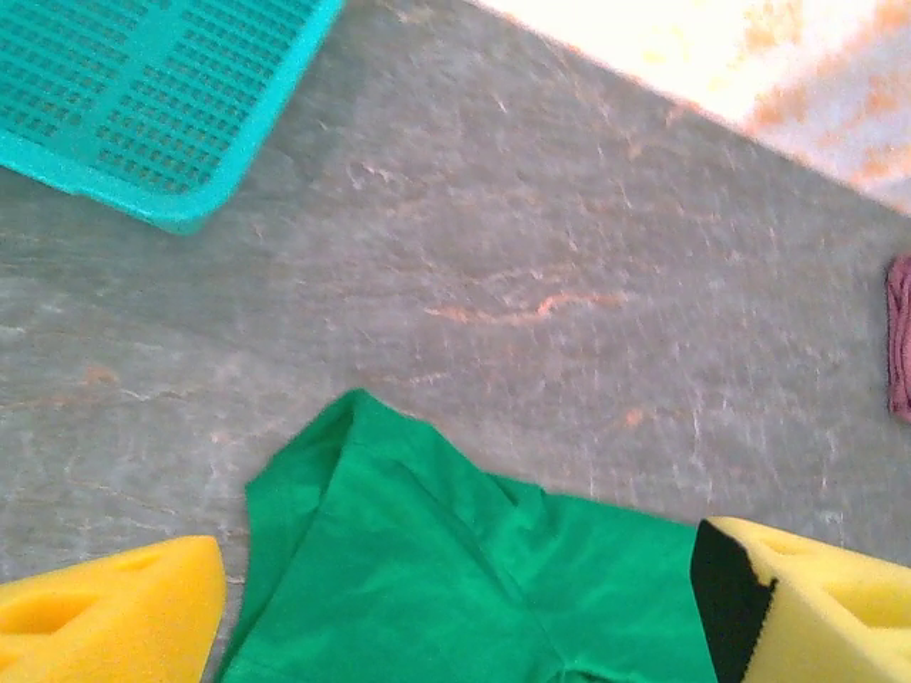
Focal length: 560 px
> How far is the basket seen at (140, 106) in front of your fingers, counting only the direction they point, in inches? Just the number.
13.9
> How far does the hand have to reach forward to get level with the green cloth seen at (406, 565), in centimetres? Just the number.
18.7
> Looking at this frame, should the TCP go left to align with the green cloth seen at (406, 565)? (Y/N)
Y
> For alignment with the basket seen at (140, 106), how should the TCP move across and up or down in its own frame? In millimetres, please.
left: 225, then up: 52
